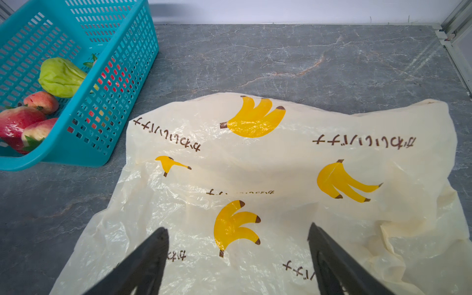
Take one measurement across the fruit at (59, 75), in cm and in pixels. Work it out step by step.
Physical size ≈ 6.8 cm
Edges: (49, 92), (70, 61)
Apparent size = √((70 - 49)² + (92 - 61)²) = 37 px
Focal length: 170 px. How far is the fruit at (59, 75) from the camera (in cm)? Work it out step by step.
Distance = focal length × physical size / apparent size = 170 × 6.8 / 37 = 31.2 cm
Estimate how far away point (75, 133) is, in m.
0.20
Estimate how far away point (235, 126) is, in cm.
17.6
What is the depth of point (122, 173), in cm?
25.4
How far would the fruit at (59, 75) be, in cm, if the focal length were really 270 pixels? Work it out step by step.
Distance = focal length × physical size / apparent size = 270 × 6.8 / 37 = 49.6 cm
